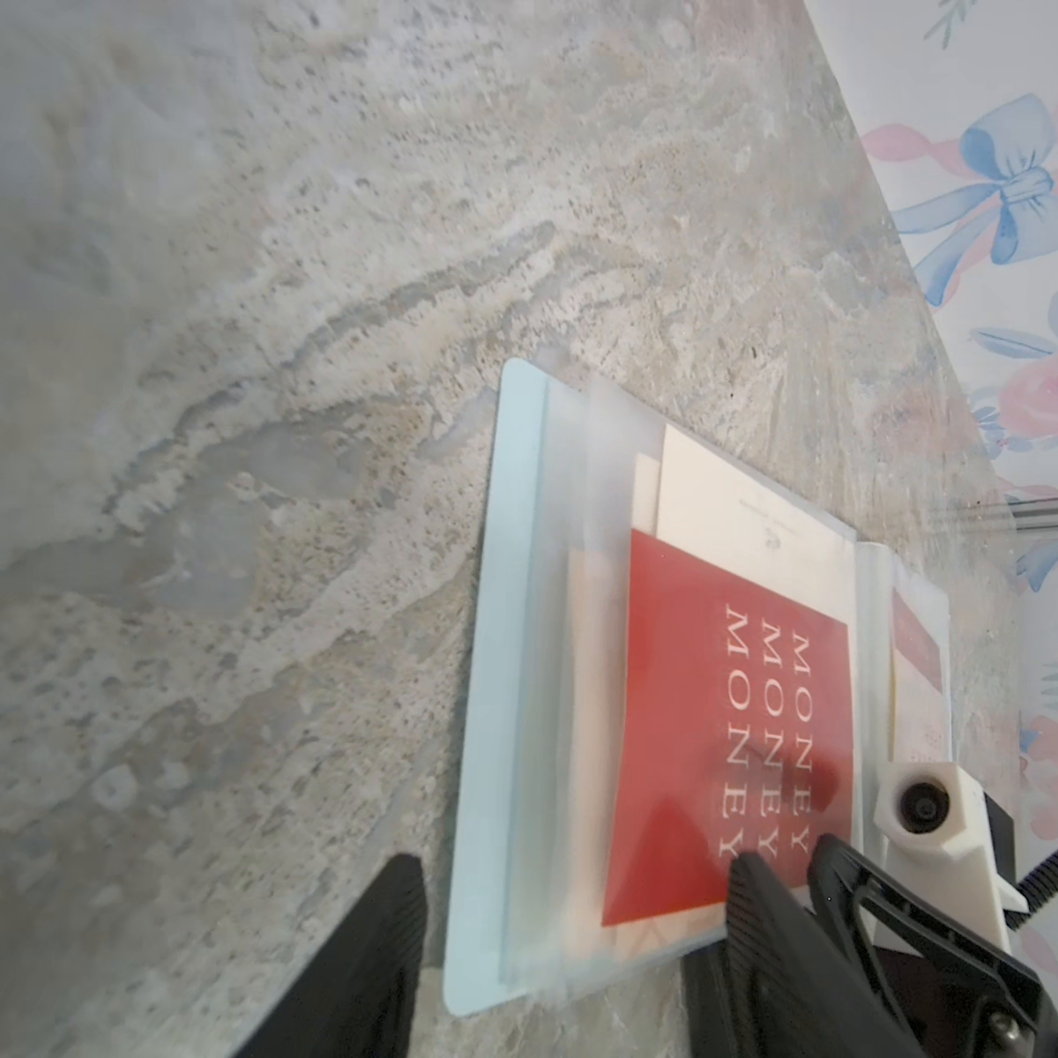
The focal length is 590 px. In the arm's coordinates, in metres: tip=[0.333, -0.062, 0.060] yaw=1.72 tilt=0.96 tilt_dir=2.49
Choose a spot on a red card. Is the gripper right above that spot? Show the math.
Red card: at (741, 721)
Spot straight below the gripper: (417, 808)
Offset right in the picture ~ 0.108 m
Offset up in the picture ~ 0.008 m
Picture right, in the arm's axes = (cos(yaw), sin(yaw)) = (cos(1.72), sin(1.72)) = (-0.149, 0.989)
Picture up, in the arm's axes = (-sin(yaw), cos(yaw)) = (-0.989, -0.149)
Move = offset right * picture right + offset up * picture up = 0.108 * (-0.149, 0.989) + 0.008 * (-0.989, -0.149) = (-0.024, 0.106) m
New position = tip + move = (0.333, -0.062) + (-0.024, 0.106) = (0.309, 0.044) m
Length of the move = sqrt((-0.024)**2 + 0.106**2) = 0.109 m
Lined up (within 0.02 m)? 0.109 >= 0.02, so no
